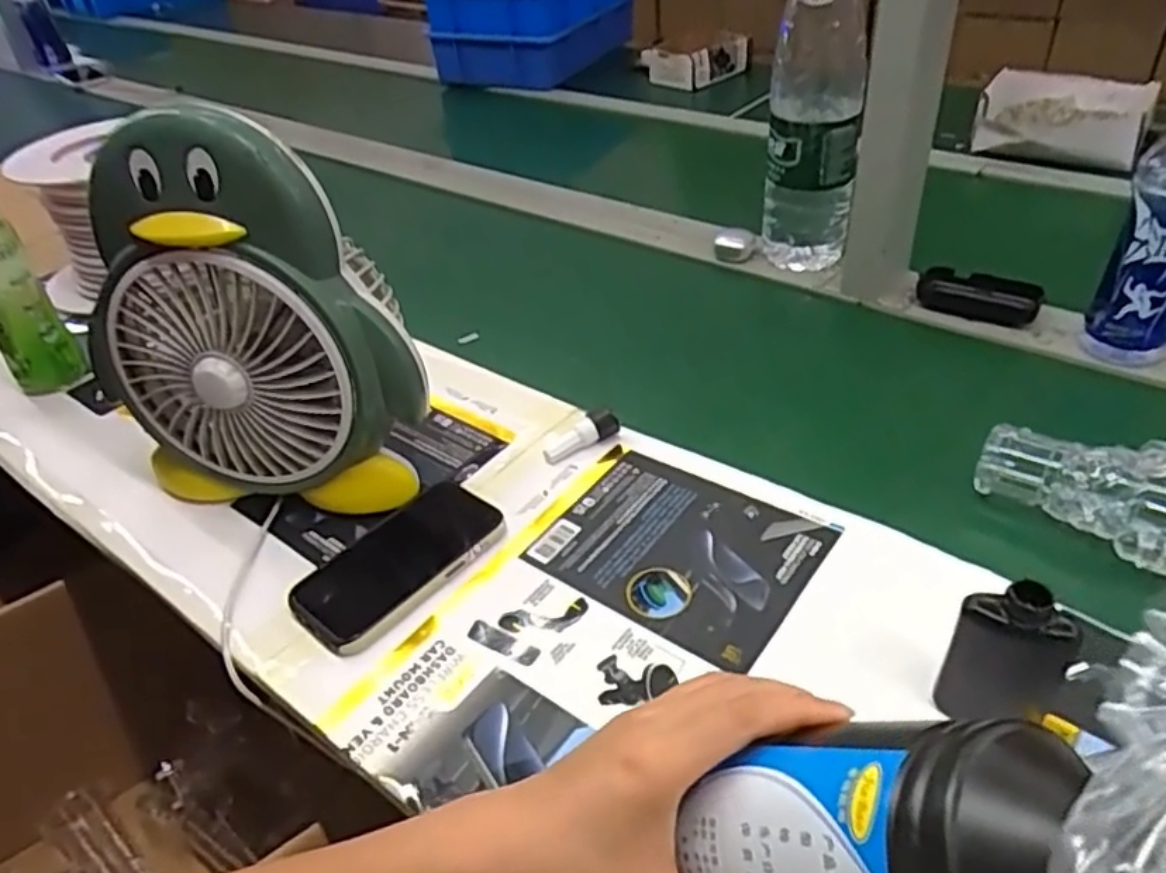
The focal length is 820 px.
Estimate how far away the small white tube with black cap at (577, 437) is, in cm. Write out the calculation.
Endpoints: (543, 452), (616, 417)
Physical size: about 6.8 cm
Size in the image = sqrt((616 - 543)^2 + (452 - 417)^2) = 81 px
Depth = focal length * physical size / size in the image = 820 * 6.8 / 81 = 68.8 cm
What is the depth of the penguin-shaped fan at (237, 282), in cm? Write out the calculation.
Endpoints: (211, 104), (211, 502)
Physical size: about 29.5 cm
Size in the image = 502 - 104 = 398 px
Depth = focal length * physical size / size in the image = 820 * 29.5 / 398 = 60.8 cm
